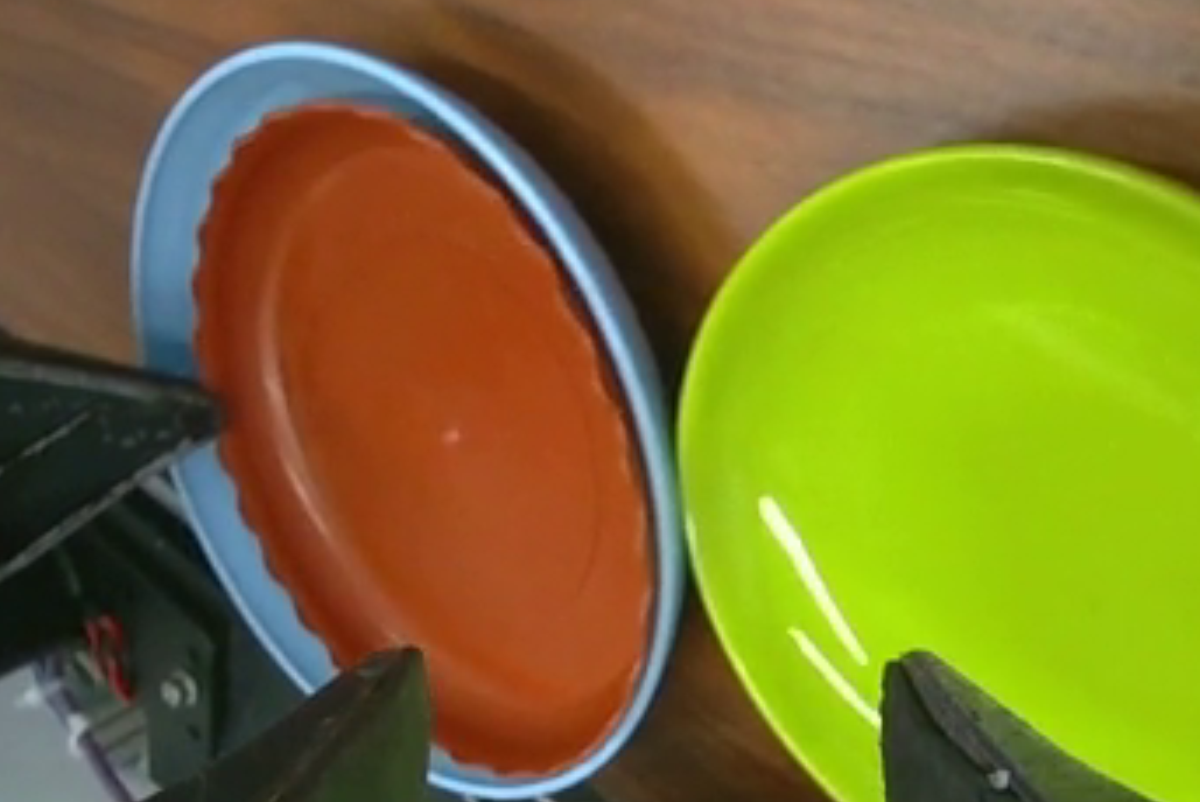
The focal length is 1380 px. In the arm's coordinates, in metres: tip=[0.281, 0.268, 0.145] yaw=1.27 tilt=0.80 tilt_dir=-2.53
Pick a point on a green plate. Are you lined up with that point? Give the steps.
Green plate: at (1026, 422)
Where the gripper would land, going straight down: (1109, 384)
Error right in the picture ≈ -0.014 m
Error up in the picture ≈ -0.011 m
Picture right, in the arm's axes = (cos(yaw), sin(yaw)) = (cos(1.27), sin(1.27)) = (0.296, 0.955)
Picture up, in the arm's axes = (-sin(yaw), cos(yaw)) = (-0.955, 0.296)
Move = error right · picture right + error up · picture up = -0.014 · (0.296, 0.955) + (-0.011) · (-0.955, 0.296) = (0.006, -0.017) m
New position = tip + move = (0.281, 0.268) + (0.006, -0.017) = (0.287, 0.251) m
Distance to move = √(0.006² + (-0.017)²) = 0.018 m
Lined up (within 0.02 m)? 0.018 < 0.02, so yes
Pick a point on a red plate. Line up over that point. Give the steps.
Red plate: at (428, 446)
Where the gripper would land, going straight down: (1109, 384)
Error right in the picture ≈ -0.183 m
Error up in the picture ≈ -0.058 m
Picture right, in the arm's axes = (cos(yaw), sin(yaw)) = (cos(1.27), sin(1.27)) = (0.296, 0.955)
Picture up, in the arm's axes = (-sin(yaw), cos(yaw)) = (-0.955, 0.296)
Move = error right · picture right + error up · picture up = -0.183 · (0.296, 0.955) + (-0.058) · (-0.955, 0.296) = (0.001, -0.192) m
New position = tip + move = (0.281, 0.268) + (0.001, -0.192) = (0.282, 0.076) m
Distance to move = √(0.001² + (-0.192)²) = 0.192 m
Already lined up (within 0.02 m)? 0.192 ≥ 0.02, so no
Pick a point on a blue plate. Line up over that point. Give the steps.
Blue plate: at (278, 78)
Where the gripper would land, going straight down: (1109, 384)
Error right in the picture ≈ -0.197 m
Error up in the picture ≈ 0.038 m
Picture right, in the arm's axes = (cos(yaw), sin(yaw)) = (cos(1.27), sin(1.27)) = (0.296, 0.955)
Picture up, in the arm's axes = (-sin(yaw), cos(yaw)) = (-0.955, 0.296)
Move = error right · picture right + error up · picture up = -0.197 · (0.296, 0.955) + 0.038 · (-0.955, 0.296) = (-0.095, -0.177) m
New position = tip + move = (0.281, 0.268) + (-0.095, -0.177) = (0.186, 0.091) m
Distance to move = √((-0.095)² + (-0.177)²) = 0.201 m
Already lined up (within 0.02 m)? 0.201 ≥ 0.02, so no
